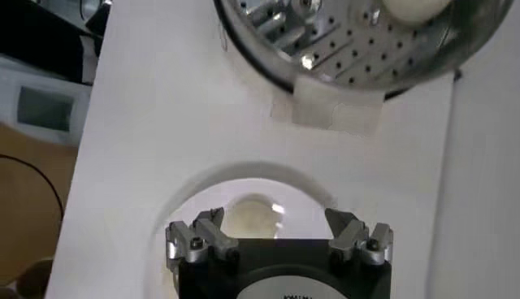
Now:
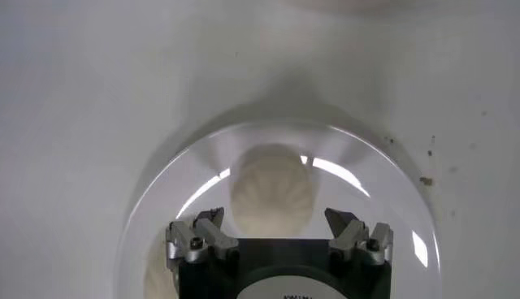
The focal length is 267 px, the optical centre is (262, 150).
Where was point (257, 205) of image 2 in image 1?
[241, 229]
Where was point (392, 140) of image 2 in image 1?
[330, 196]
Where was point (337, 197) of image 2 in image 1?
[292, 229]
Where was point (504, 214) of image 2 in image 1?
[398, 251]
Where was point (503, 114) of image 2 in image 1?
[399, 186]
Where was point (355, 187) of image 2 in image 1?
[304, 223]
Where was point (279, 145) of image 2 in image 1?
[259, 192]
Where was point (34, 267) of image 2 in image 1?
[87, 257]
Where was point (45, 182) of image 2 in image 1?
[105, 200]
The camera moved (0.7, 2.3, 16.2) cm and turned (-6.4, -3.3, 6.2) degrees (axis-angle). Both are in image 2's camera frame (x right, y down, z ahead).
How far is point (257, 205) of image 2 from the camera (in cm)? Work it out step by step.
In image 1: (241, 229)
Lens distortion: small
With the camera's turn undone = (241, 229) rotated by (6.4, 3.3, -6.2) degrees = (264, 198)
Parallax in x = 264 − 257 = 7 px, too small to triangulate
Estimated depth ≈ 27.1 cm
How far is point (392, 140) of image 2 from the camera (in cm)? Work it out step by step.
In image 1: (330, 196)
Lens distortion: small
With the camera's turn undone = (330, 196) rotated by (6.4, 3.3, -6.2) degrees = (349, 158)
Parallax in x = 349 − 392 = -43 px
Pixels from centre = 349 − 262 = 87 px
Depth = (focal length × move right − pixels from centre × move ahead) ÷ parallax = (267 × 0.7 − 87 × 16.2) ÷ (-43) = (186.9 − 1409.4) ÷ (-43) = -1222.5 ÷ (-43) = 28.4 cm
